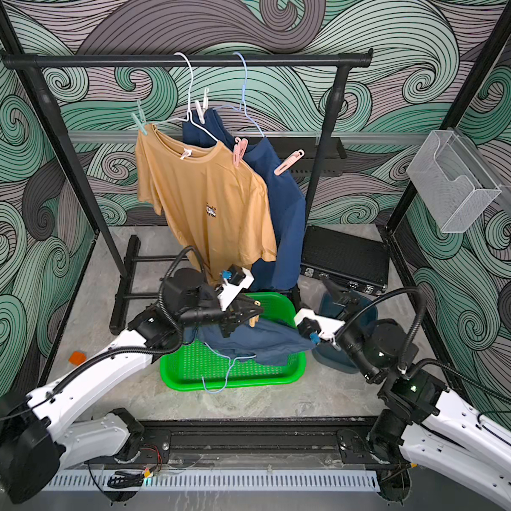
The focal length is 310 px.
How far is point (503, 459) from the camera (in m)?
0.448
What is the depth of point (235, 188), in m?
0.674
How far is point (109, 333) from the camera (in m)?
0.942
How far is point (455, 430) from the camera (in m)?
0.480
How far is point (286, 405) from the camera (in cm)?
81.6
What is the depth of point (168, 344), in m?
0.555
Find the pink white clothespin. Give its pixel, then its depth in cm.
(285, 165), 59.6 cm
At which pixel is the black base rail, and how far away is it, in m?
(199, 443), 0.766 m
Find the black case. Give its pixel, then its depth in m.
(362, 267), 1.033 m
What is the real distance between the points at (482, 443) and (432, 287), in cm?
67.2
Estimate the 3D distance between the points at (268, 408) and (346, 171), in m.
0.791
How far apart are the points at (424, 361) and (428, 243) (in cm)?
65.3
